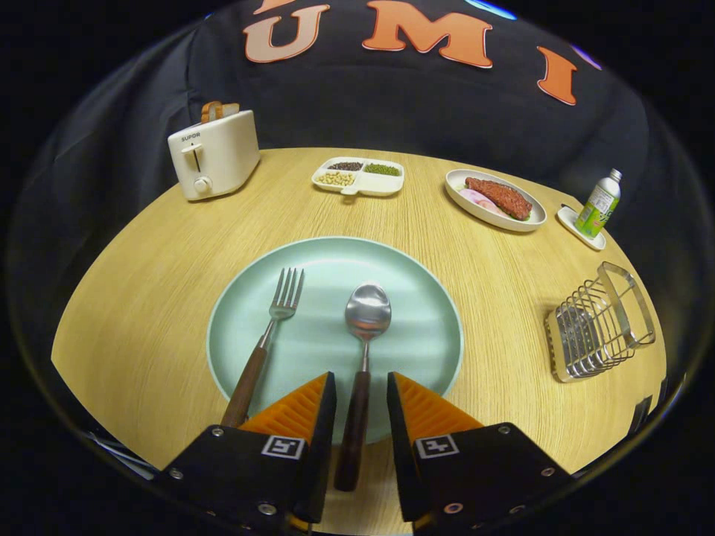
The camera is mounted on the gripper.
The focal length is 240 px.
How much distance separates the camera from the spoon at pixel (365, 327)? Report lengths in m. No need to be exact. 0.19 m
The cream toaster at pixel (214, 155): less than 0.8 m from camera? yes
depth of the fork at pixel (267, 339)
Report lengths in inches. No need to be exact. 7 in
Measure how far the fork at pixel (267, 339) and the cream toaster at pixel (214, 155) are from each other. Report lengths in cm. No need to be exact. 35 cm
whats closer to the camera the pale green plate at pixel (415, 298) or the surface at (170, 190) the pale green plate at pixel (415, 298)
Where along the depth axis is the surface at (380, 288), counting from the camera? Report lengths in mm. 228 mm
